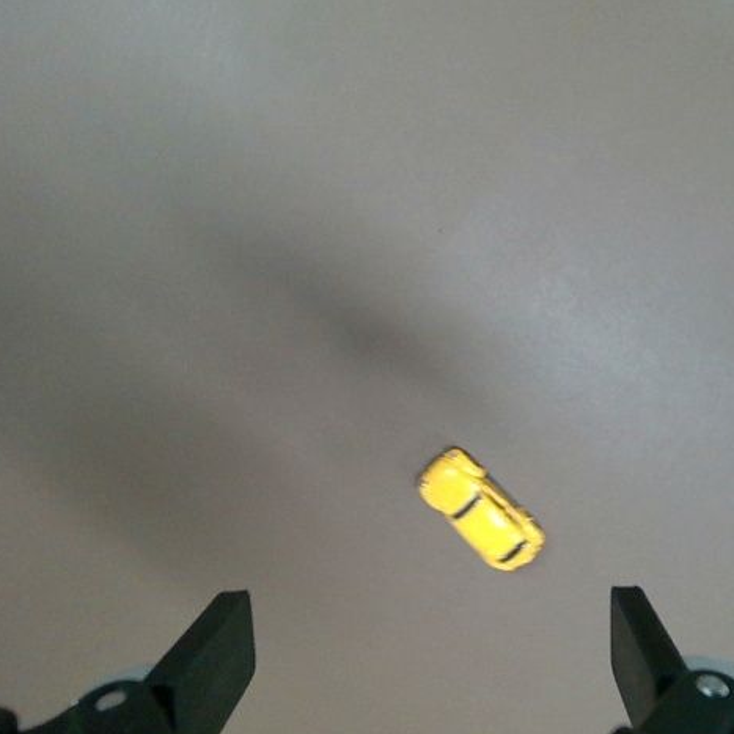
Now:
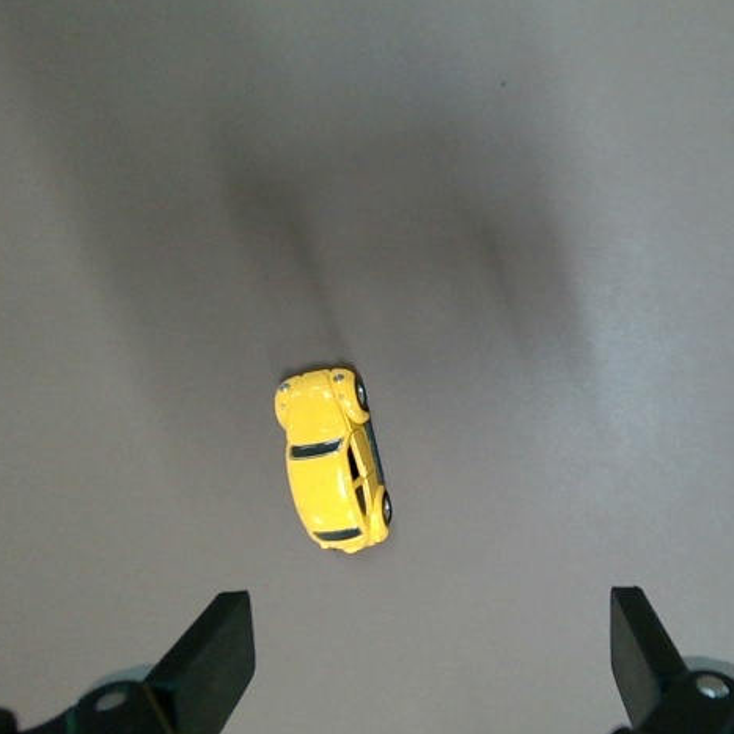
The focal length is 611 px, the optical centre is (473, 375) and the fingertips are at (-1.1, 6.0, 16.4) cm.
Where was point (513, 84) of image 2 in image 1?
[447, 229]
